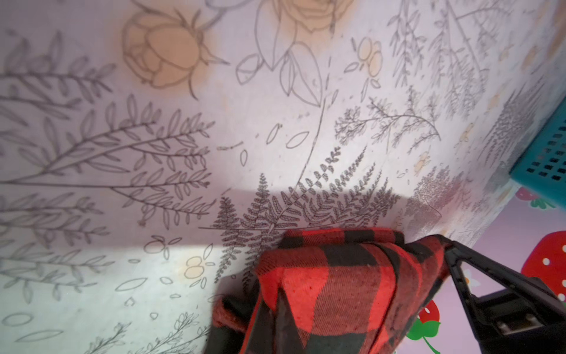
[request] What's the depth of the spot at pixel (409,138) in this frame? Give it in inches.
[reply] 5.2 inches
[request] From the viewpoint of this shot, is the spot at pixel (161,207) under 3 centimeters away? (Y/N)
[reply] N
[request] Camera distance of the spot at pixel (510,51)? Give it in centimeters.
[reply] 14.6 centimeters
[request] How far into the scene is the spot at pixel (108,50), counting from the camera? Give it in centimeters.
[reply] 4.7 centimeters
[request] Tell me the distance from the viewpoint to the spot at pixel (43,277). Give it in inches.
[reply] 2.4 inches
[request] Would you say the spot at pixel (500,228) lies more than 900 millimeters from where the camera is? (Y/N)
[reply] N
